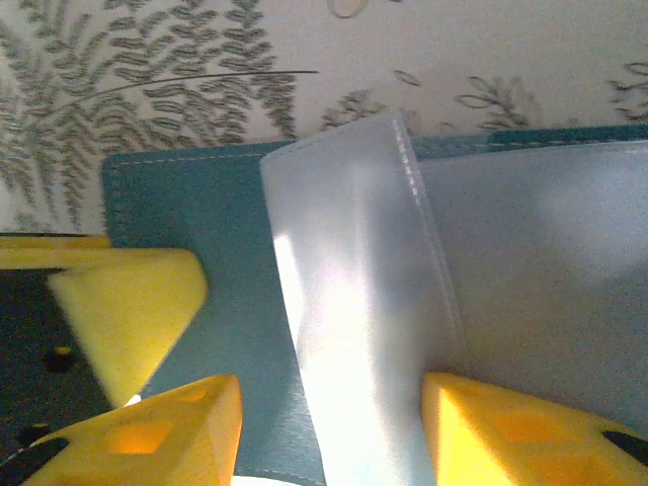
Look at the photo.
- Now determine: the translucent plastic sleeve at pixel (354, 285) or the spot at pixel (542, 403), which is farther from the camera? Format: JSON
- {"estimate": "translucent plastic sleeve at pixel (354, 285)"}
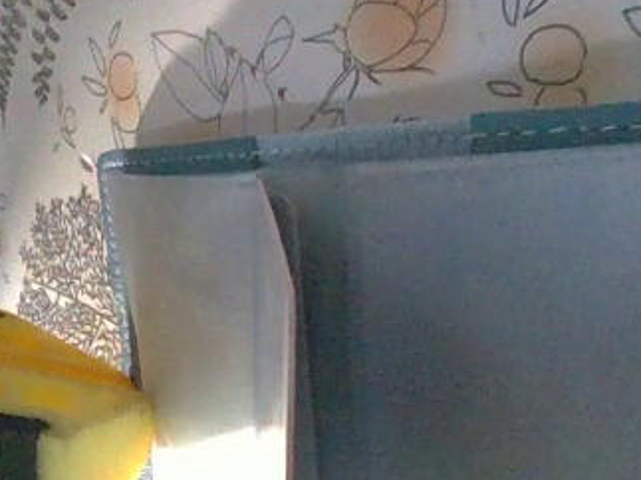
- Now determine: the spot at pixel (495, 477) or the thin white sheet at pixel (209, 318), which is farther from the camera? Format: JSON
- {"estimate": "thin white sheet at pixel (209, 318)"}
